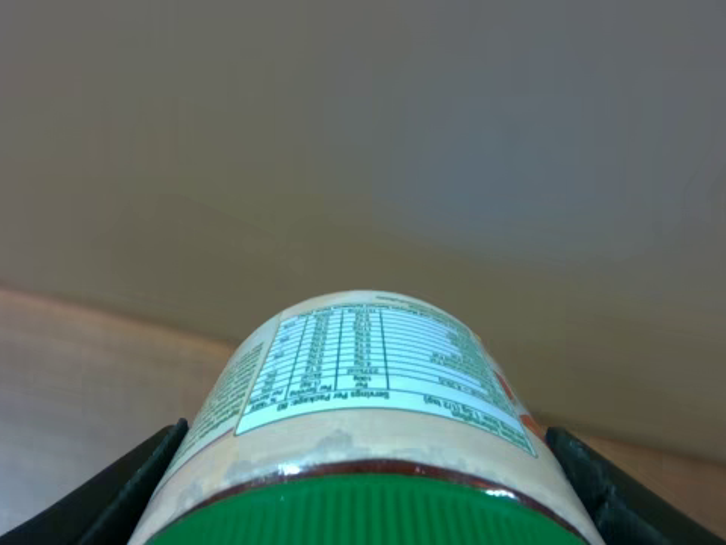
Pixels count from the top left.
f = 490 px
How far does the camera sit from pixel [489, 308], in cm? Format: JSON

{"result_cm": 29.4}

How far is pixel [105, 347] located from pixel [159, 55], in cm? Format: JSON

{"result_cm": 21.6}

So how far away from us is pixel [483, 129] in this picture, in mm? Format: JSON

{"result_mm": 220}

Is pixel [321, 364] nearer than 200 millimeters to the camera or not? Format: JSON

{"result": true}

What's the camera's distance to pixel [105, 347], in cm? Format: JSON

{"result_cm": 35.2}

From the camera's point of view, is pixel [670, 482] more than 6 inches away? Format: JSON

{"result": true}

